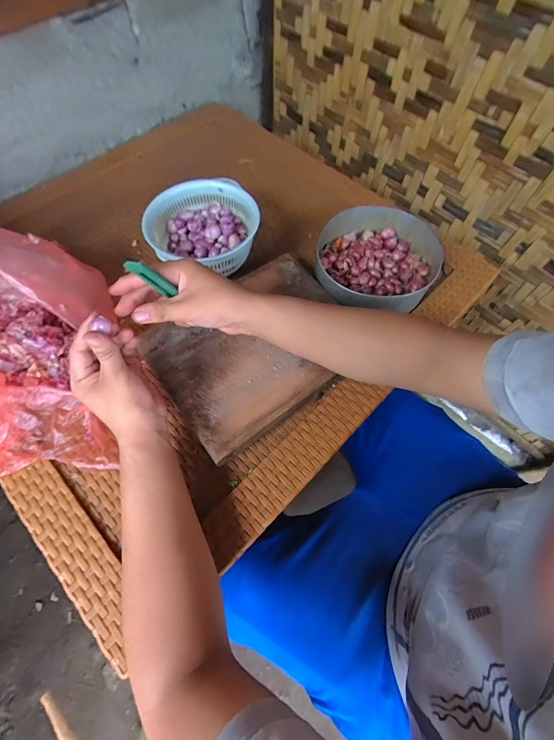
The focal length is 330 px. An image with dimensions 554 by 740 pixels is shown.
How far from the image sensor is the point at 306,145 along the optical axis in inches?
36.72

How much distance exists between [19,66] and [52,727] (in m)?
1.50

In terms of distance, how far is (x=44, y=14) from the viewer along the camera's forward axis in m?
0.57

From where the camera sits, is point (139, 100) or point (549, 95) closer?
point (549, 95)

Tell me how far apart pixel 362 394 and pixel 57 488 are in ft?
1.40

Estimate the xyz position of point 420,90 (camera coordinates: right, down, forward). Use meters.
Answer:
(0.283, -0.549, 0.650)

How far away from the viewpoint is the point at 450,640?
10.50 inches

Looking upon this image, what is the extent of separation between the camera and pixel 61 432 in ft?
1.47

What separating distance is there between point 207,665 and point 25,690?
1051 millimetres

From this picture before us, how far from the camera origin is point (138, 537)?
0.33 metres

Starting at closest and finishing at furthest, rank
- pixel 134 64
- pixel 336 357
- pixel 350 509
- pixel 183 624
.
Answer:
pixel 183 624 < pixel 336 357 < pixel 350 509 < pixel 134 64

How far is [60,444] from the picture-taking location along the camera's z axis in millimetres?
446

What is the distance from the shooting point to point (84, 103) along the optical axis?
68.9cm

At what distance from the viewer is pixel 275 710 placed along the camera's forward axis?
25.5 centimetres

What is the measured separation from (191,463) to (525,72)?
0.78 meters

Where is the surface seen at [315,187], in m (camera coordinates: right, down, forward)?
(0.080, -0.384, 0.697)

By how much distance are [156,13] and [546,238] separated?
0.91m

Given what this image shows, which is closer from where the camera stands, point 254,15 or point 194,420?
point 194,420

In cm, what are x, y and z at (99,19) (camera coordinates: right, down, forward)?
(-34.4, -67.9, 64.0)

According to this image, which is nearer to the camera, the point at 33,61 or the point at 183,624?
the point at 183,624

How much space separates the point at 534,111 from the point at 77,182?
86.3 cm

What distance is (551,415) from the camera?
0.31 meters

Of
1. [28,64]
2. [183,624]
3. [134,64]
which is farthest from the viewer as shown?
[134,64]
